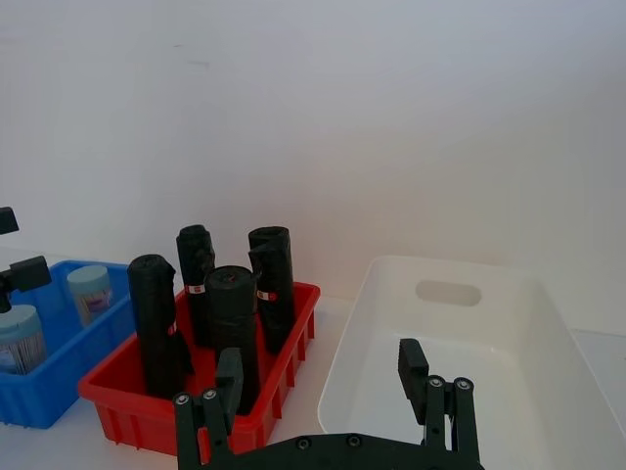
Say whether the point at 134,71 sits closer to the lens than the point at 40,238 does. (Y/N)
Y

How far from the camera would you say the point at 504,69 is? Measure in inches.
17.6 inches

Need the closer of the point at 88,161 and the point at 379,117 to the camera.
The point at 379,117

